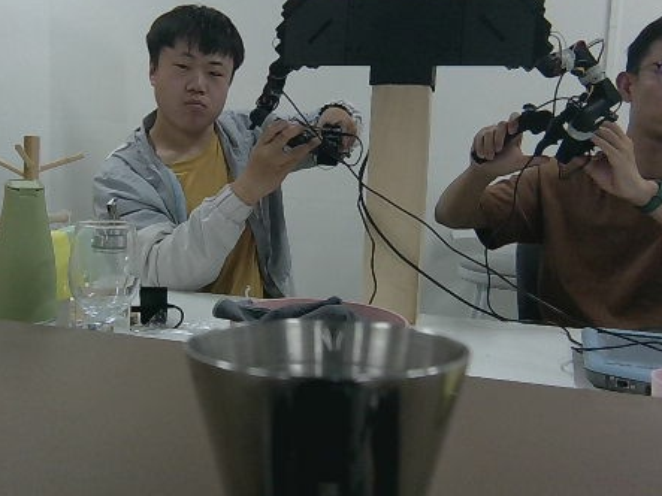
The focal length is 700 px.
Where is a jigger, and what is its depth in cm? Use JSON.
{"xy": [323, 474], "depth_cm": 22.2}
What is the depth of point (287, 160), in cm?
128.4
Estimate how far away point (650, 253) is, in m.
1.428
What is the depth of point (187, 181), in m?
1.447
